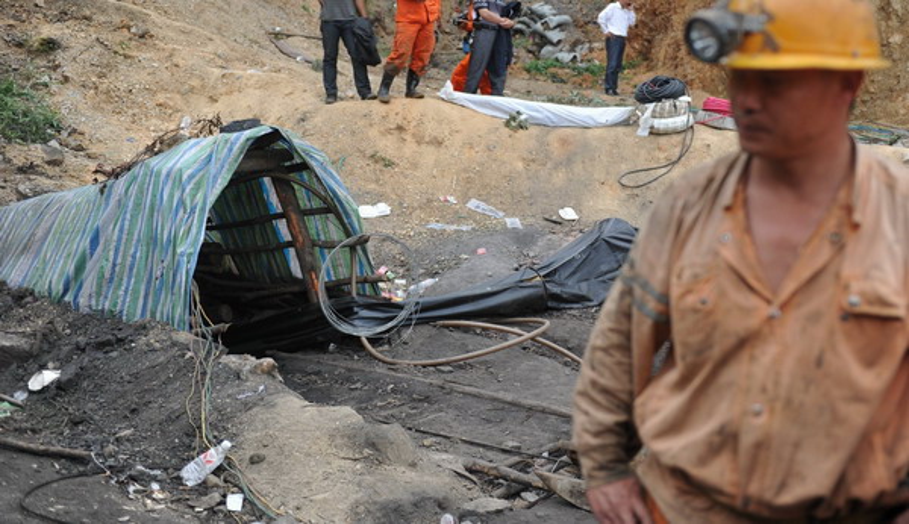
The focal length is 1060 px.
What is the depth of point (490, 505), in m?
4.71
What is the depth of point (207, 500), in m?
4.69
